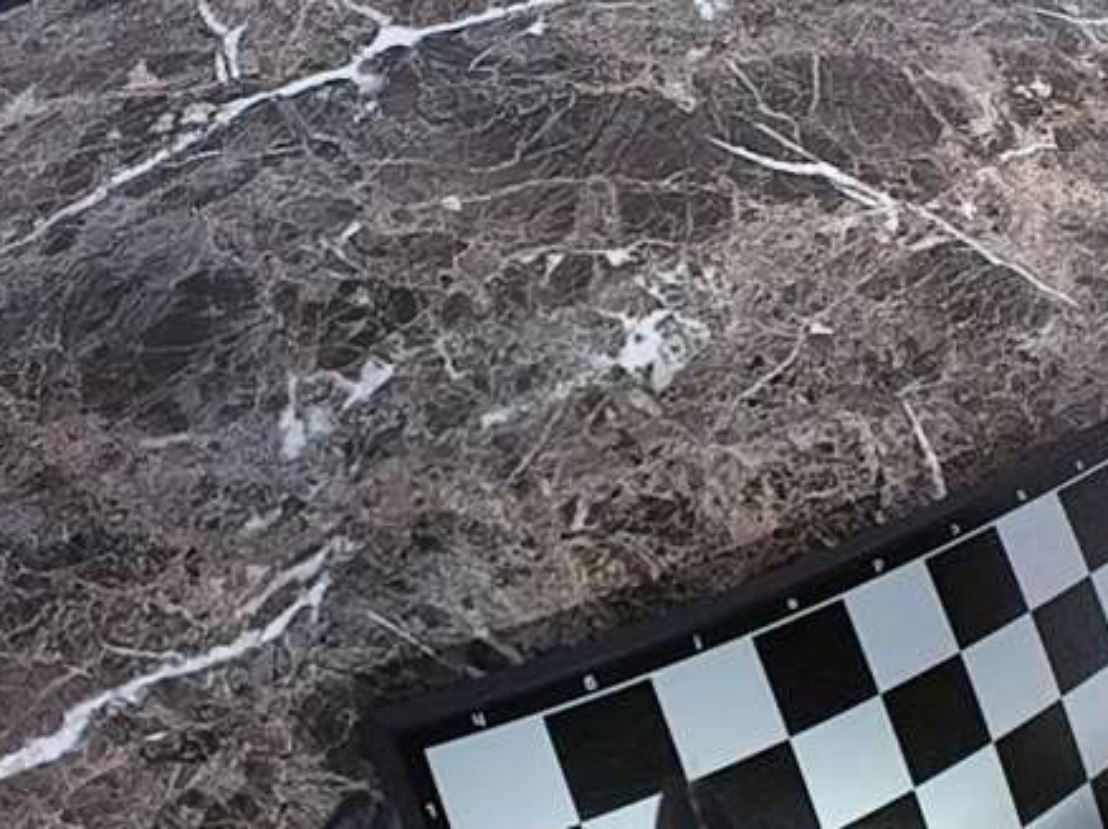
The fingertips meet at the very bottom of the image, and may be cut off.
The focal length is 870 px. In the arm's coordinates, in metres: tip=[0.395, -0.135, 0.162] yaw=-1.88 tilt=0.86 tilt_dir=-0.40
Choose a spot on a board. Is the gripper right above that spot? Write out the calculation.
Board: pixel (954, 719)
Spot straight below the gripper: (478, 785)
Gap right in the image ≈ 0.144 m
Gap up in the image ≈ 0.007 m
Image right, in the arm's axes = (cos(yaw), sin(yaw)) = (cos(-1.88), sin(-1.88)) = (-0.304, -0.953)
Image up, in the arm's axes = (-sin(yaw), cos(yaw)) = (0.953, -0.304)
Move = gap right · image right + gap up · image up = 0.144 · (-0.304, -0.953) + 0.007 · (0.953, -0.304) = (-0.037, -0.139) m
Goal = tip + move = (0.395, -0.135) + (-0.037, -0.139) = (0.358, -0.274) m
Distance to move = √((-0.037)² + (-0.139)²) = 0.144 m
Lined up (within 0.02 m)? 0.144 ≥ 0.02, so no
